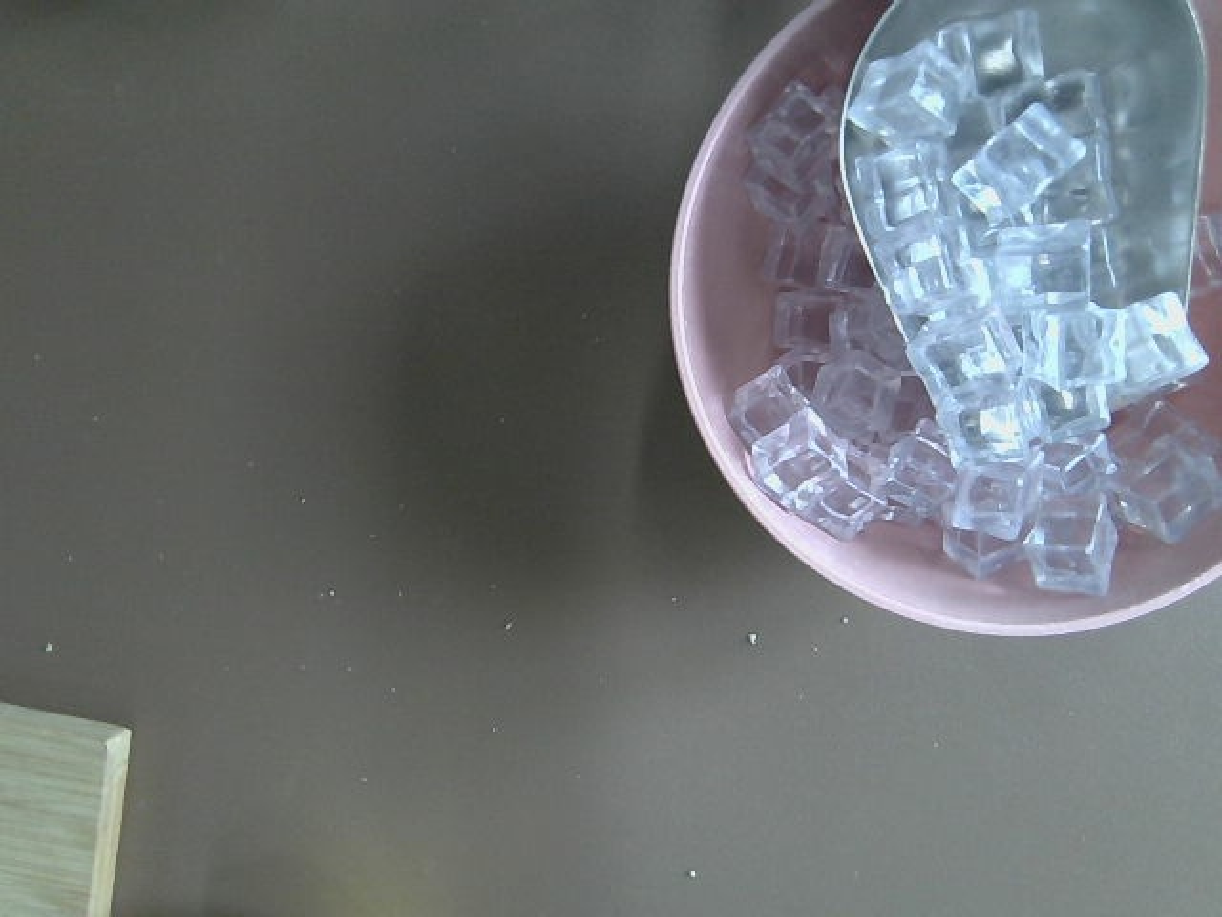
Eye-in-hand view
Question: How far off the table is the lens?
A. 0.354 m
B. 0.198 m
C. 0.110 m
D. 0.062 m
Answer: A

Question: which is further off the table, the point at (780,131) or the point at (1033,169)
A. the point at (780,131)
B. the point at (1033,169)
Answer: B

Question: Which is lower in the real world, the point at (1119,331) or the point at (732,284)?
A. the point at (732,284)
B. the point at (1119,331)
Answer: A

